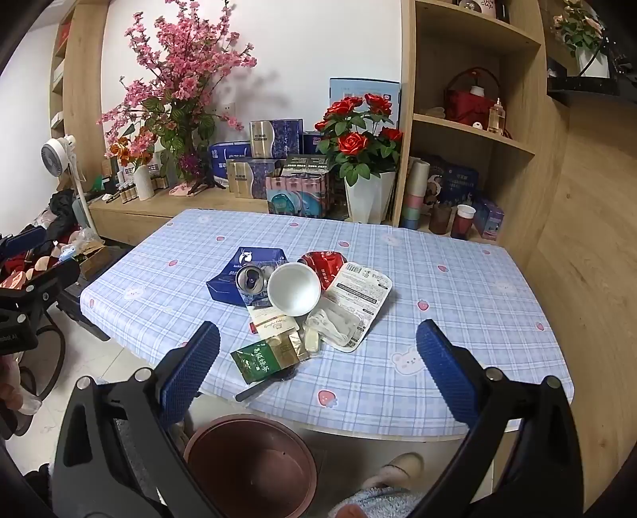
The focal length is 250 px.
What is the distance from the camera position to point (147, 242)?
2.173 feet

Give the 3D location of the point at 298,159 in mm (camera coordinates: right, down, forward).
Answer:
(-77, -363, 885)

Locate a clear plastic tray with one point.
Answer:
(341, 320)

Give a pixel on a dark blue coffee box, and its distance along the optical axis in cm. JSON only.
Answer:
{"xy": [228, 281], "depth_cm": 47.5}

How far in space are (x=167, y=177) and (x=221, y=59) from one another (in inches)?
31.58

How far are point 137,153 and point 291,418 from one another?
978mm

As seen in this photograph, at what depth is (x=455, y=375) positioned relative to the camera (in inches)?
2.86

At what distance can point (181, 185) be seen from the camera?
1.145 meters

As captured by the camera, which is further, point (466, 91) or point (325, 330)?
point (466, 91)

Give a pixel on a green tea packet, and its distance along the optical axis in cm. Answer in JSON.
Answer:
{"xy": [255, 365], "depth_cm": 33.1}

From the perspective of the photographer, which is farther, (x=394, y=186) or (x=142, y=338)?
(x=394, y=186)

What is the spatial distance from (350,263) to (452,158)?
29.02 inches

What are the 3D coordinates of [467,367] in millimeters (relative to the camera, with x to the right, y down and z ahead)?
(54, 41, 70)

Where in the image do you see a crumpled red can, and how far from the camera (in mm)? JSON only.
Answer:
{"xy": [323, 261], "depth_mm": 511}

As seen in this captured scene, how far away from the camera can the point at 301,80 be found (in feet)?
2.832

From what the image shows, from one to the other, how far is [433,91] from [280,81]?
649 mm

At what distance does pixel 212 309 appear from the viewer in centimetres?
44.7

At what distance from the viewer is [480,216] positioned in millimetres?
777

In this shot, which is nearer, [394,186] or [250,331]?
[250,331]

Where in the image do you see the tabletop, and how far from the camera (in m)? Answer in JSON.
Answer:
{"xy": [458, 287], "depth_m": 0.506}

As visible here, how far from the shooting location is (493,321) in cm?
41.3

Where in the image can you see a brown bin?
(251, 466)

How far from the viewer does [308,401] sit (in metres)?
0.307
